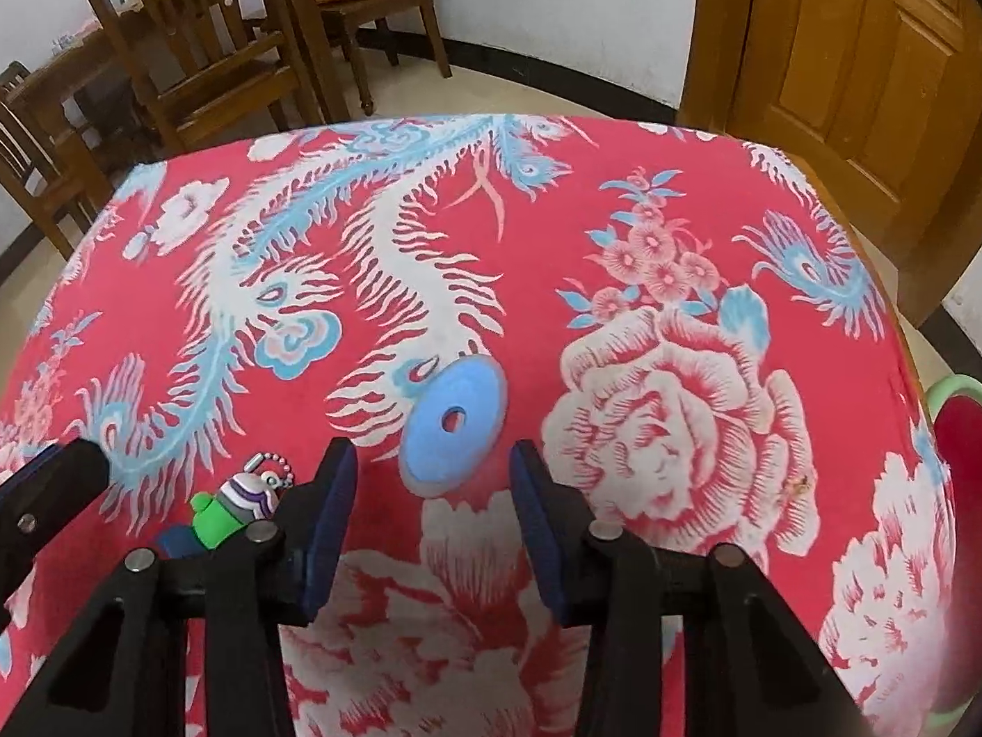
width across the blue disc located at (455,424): 0.030 m
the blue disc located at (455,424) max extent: 0.054 m
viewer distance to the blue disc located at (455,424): 0.142 m
